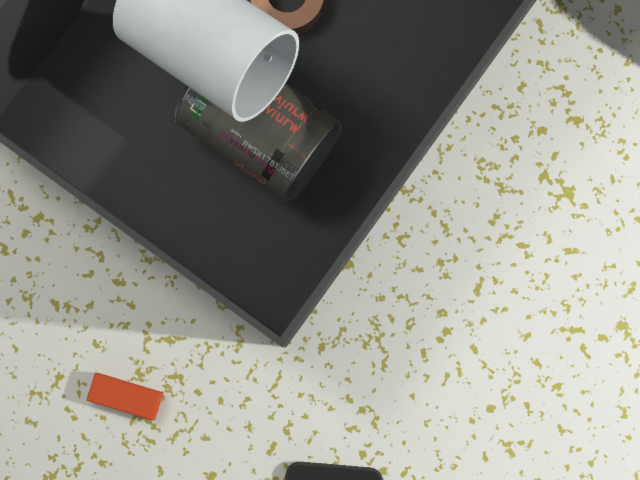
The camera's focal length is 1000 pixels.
Query: Give me the range from the camera to the block located at (125, 396).
Options: 166.6 centimeters | 35.5 centimeters | 16.4 centimeters | 76.9 centimeters
Result: 76.9 centimeters
Query: Give me the range from the camera to the point at (143, 108).
Options: 122.9 centimeters | 188.1 centimeters | 80.3 centimeters
Result: 80.3 centimeters
Query: Give me the range from the camera to the point at (628, 105).
Options: 55.5 centimeters | 80.9 centimeters
Result: 80.9 centimeters
Query: Give me the range from the camera to the mug located at (213, 48).
Options: 65.8 centimeters | 115.4 centimeters
Result: 65.8 centimeters
Query: Give me the range from the camera to the point at (591, 274).
Options: 43.2 centimeters | 79.5 centimeters
Result: 79.5 centimeters
